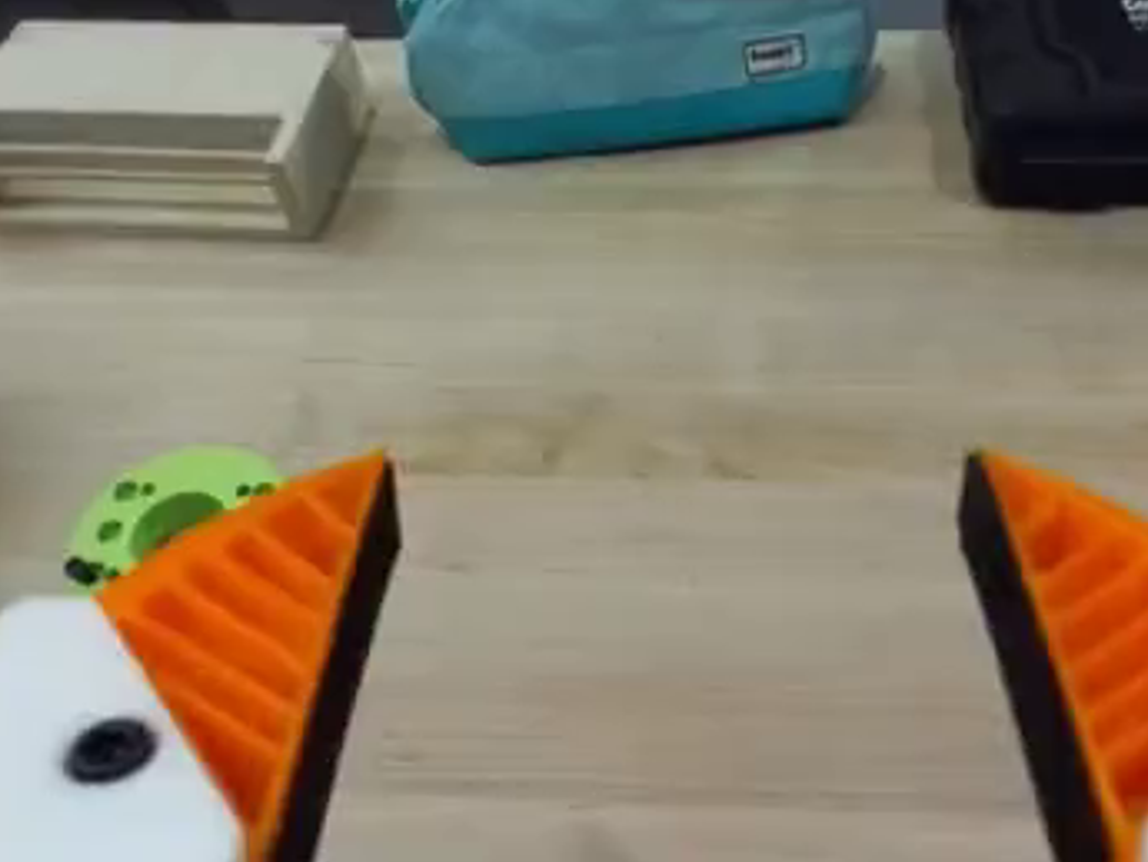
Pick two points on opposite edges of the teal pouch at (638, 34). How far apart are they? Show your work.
Actual span ≈ 23.3 cm
Edge pixels: (406, 61), (869, 8)
Span in the image = √((869 - 406)² + (61 - 8)²) = 466 px
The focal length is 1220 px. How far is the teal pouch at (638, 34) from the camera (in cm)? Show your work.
Depth = focal length × actual span / span in the image = 1220 × 23.3 / 466 = 61.0 cm
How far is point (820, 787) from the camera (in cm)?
41.7
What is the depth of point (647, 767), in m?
0.42
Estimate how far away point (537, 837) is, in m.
0.41
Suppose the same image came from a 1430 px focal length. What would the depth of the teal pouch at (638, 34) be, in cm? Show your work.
Depth = focal length × actual span / span in the image = 1430 × 23.3 / 466 = 71.5 cm
